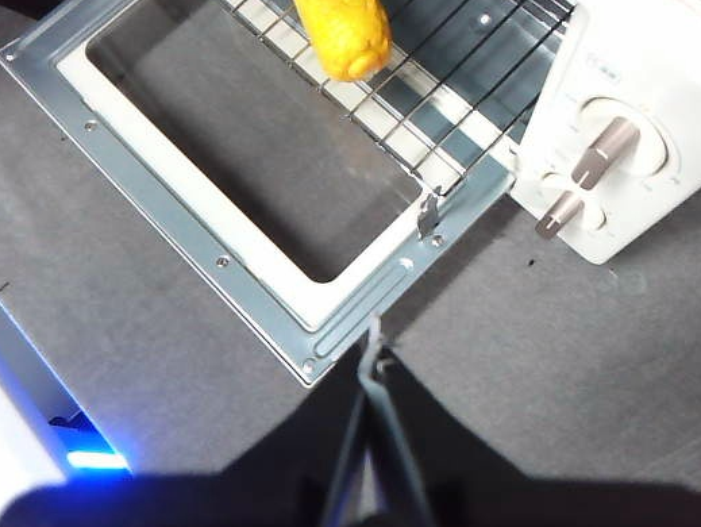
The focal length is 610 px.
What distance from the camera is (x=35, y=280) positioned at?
0.391m

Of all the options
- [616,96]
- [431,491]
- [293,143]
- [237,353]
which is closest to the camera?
[431,491]

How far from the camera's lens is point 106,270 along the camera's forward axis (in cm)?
38.8

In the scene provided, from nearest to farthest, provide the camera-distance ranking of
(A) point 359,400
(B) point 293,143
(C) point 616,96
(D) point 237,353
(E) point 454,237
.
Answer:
1. (A) point 359,400
2. (C) point 616,96
3. (E) point 454,237
4. (D) point 237,353
5. (B) point 293,143

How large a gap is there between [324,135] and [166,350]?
166mm

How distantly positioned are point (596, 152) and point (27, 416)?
0.348 metres

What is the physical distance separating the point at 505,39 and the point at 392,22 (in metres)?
0.074

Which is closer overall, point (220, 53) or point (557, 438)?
point (557, 438)

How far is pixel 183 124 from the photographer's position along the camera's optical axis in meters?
0.405

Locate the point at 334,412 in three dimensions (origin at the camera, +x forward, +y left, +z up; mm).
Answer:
(98, 3, -24)

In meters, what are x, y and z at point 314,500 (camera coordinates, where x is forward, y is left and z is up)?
(0.068, 0.004, -0.026)

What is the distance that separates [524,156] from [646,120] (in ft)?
0.303

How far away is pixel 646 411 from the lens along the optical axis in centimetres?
34.0

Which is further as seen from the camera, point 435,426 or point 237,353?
point 237,353

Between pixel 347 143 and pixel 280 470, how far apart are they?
0.330 metres

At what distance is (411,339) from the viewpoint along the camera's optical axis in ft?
1.189

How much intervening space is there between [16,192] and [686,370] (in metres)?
0.426

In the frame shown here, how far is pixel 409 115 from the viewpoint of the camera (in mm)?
353

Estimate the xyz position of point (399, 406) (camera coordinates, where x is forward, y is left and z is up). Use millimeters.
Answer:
(100, -8, -23)

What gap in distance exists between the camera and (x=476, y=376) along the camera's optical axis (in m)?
0.354

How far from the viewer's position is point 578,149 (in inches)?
9.72

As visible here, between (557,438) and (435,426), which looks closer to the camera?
(435,426)

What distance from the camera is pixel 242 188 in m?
0.392
